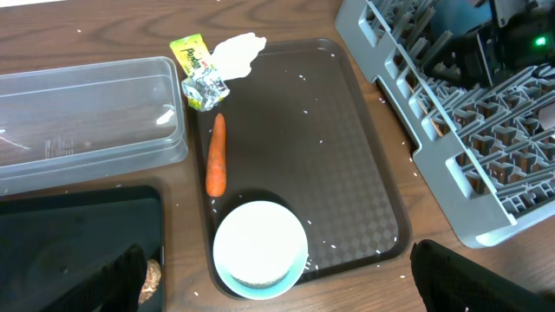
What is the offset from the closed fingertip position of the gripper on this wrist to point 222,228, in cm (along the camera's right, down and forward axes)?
(-7.3, 5.9, 26.7)

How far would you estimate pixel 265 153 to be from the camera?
453 mm

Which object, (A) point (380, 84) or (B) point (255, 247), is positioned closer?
(B) point (255, 247)

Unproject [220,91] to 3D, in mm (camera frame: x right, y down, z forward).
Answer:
(-99, -109, 471)

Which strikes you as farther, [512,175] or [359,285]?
[512,175]

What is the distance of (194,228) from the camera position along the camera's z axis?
404mm

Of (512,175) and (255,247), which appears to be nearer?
(255,247)

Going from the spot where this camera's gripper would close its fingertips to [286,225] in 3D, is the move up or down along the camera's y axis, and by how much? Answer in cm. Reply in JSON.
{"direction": "down", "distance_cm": 5.9}

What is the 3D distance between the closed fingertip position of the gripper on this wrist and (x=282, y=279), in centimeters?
29.9

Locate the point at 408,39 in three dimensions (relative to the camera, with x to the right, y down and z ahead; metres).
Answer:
(0.237, -0.215, 0.514)

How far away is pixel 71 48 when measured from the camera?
490mm

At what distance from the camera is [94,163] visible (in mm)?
349

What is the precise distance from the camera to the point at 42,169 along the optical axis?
330 mm

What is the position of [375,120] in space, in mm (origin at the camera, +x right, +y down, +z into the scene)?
(169, -65, 500)

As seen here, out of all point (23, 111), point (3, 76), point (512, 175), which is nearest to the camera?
point (3, 76)

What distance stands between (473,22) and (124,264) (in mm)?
572

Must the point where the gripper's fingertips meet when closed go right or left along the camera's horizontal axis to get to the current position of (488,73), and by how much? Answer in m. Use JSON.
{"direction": "right", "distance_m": 0.228}

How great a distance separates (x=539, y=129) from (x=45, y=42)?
0.89 meters

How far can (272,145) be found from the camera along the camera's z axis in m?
0.46

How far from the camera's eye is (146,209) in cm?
40.3

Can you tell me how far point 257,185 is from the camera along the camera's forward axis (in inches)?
17.03

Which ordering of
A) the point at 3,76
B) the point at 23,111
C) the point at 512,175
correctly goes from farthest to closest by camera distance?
the point at 512,175
the point at 23,111
the point at 3,76

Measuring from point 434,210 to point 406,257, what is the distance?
94 mm

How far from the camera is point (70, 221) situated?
38.7 centimetres

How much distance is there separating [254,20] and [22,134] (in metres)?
0.43

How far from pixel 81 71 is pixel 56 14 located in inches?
9.83

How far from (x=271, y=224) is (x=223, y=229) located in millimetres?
65
